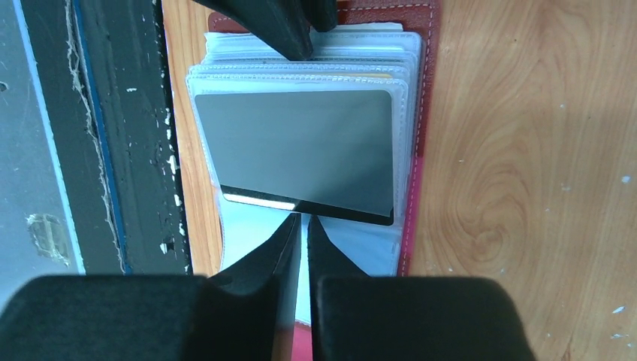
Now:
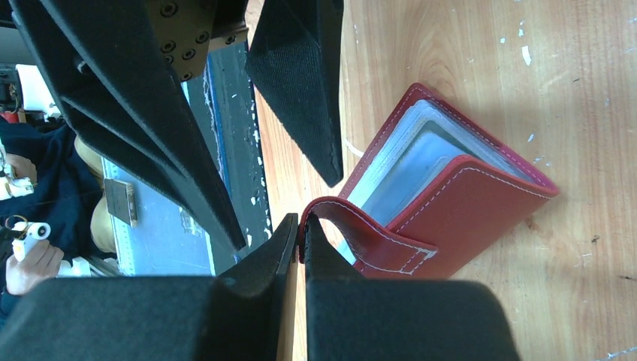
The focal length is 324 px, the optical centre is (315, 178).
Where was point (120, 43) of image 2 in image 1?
moved
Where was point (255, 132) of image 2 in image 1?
[170, 158]
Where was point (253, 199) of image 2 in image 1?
[164, 246]
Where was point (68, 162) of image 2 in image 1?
out of view
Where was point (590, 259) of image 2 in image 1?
out of view
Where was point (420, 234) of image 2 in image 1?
out of view
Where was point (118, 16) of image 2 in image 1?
moved
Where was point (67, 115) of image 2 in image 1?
moved
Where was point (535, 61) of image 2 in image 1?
out of view
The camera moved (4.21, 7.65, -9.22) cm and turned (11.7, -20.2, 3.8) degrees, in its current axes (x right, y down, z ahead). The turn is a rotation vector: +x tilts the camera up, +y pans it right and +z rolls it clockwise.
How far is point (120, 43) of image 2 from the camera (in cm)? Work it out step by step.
In image 1: it moved, so can't triangulate
Estimated depth ~ 7.7 cm
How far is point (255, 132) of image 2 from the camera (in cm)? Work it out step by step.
In image 1: (170, 158)
Lens distortion: small
Without the rotation = (170, 158) rotated by (-11.7, 20.2, -3.8) degrees = (294, 229)
Parallax in y = 229 - 132 = 97 px
Pixels from centre = 229 - 178 = 51 px
Depth = (focal length * move down - pixels from centre * move ahead) / parallax = (324 * 7.65 - 51 * (-9.22)) / 97 = (2478.6 - (-470.22)) / 97 = 2948.82 / 97 = 30.4 cm
